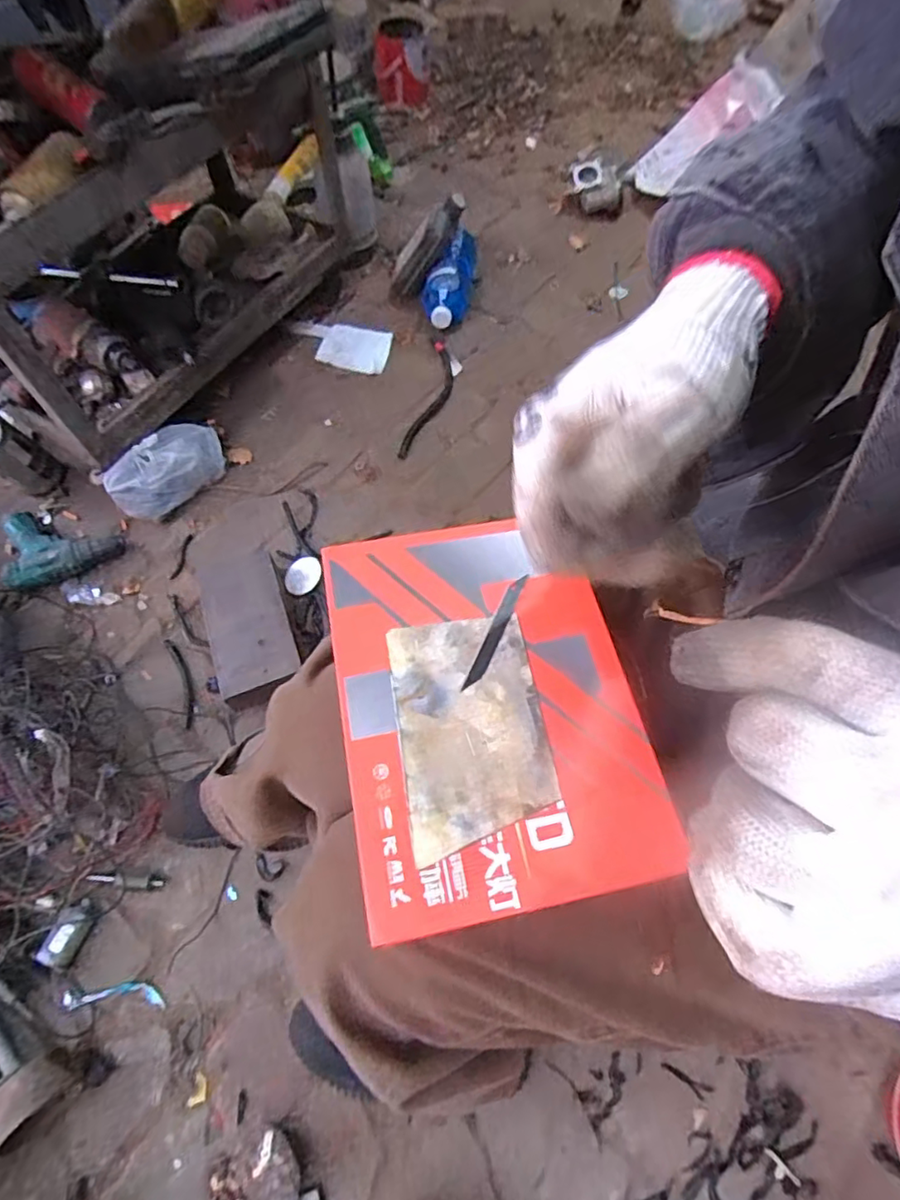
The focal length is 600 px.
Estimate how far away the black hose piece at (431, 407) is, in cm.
111.9
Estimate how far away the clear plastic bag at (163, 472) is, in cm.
100.0
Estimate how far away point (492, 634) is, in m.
0.328
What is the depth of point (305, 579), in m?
0.946
